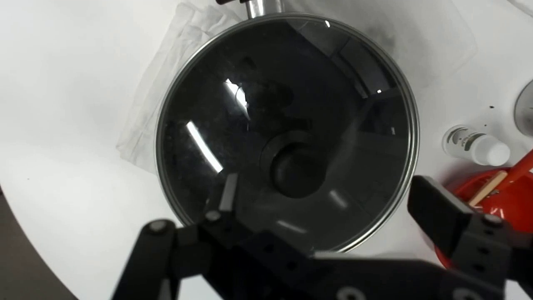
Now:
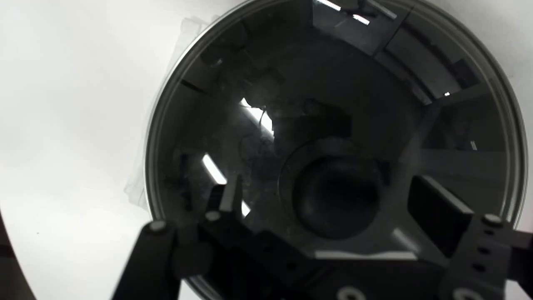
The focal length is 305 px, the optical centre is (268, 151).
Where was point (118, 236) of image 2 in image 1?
[108, 186]
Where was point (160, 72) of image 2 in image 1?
[154, 47]
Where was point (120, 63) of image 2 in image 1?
[117, 35]
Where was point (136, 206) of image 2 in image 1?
[127, 162]
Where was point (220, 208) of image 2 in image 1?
on the gripper
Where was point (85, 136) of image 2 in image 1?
[80, 98]
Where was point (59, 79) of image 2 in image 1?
[56, 43]
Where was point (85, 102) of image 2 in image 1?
[82, 67]
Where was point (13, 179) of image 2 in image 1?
[6, 131]
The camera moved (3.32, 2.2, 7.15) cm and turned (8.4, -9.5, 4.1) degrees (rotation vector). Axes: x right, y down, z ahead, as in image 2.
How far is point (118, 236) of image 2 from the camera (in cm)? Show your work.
Same point in image 1: (108, 186)
Lens distortion: small
Without the rotation = (108, 186) rotated by (-8.4, 9.5, -4.1) degrees = (169, 238)
Shift in x = 169 - 118 = 51 px
Pixels from centre = 169 - 268 = -99 px
Depth = (focal length × move right - pixels from centre × move ahead) / shift = (305 × 3.32 - (-99) × 7.15) / 51 = (1012.6 - (-707.85)) / 51 = 1720.45 / 51 = 33.7 cm
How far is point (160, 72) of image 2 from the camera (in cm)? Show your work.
Same point in image 1: (154, 47)
Lens distortion: small
Without the rotation = (154, 47) rotated by (-8.4, 9.5, -4.1) degrees = (207, 104)
Shift in x = 207 - 160 = 47 px
Pixels from centre = 207 - 268 = -61 px
Depth = (focal length × move right - pixels from centre × move ahead) / shift = (305 × 3.32 - (-61) × 7.15) / 47 = (1012.6 - (-436.15)) / 47 = 1448.75 / 47 = 30.8 cm
